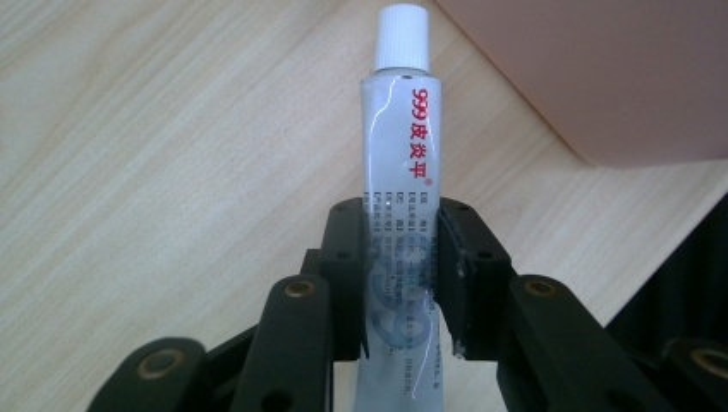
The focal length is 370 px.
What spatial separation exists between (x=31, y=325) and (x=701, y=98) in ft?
0.795

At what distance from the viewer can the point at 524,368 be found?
67 millimetres

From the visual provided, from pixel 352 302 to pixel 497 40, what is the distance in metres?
0.128

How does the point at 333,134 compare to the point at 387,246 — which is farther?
the point at 333,134

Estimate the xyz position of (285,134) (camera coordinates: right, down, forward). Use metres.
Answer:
(-0.033, -0.030, 0.158)

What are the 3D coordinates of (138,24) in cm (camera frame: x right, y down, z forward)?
(-9.2, -7.4, 15.0)

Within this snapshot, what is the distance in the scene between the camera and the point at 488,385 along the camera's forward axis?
0.172m

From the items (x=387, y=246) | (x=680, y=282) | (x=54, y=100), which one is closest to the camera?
(x=387, y=246)

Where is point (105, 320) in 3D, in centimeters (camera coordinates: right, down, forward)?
(-10.5, 4.6, 15.0)

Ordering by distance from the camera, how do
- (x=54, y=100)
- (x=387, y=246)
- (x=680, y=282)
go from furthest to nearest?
1. (x=680, y=282)
2. (x=54, y=100)
3. (x=387, y=246)

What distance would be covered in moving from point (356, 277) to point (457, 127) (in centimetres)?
11.3

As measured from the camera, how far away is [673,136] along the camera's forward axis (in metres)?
0.119

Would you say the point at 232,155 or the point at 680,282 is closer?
the point at 232,155

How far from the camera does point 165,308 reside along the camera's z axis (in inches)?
6.04

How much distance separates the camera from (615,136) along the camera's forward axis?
14.0 centimetres

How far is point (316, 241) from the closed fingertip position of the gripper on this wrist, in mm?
56

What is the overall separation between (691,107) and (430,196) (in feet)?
0.267

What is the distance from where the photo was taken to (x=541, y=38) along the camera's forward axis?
0.131 metres

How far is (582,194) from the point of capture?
0.578ft

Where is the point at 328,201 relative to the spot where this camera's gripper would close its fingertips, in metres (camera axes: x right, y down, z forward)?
(-0.025, -0.009, 0.048)

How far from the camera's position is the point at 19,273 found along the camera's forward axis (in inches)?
5.75

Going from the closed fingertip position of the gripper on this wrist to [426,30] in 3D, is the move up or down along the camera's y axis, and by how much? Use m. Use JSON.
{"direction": "up", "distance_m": 0.057}

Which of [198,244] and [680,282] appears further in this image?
[680,282]

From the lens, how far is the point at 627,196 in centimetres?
17.9

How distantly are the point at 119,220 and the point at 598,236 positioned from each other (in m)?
0.214

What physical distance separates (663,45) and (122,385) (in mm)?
141

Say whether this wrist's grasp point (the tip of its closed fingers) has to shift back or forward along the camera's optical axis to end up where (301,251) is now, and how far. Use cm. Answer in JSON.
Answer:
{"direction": "forward", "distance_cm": 4.7}
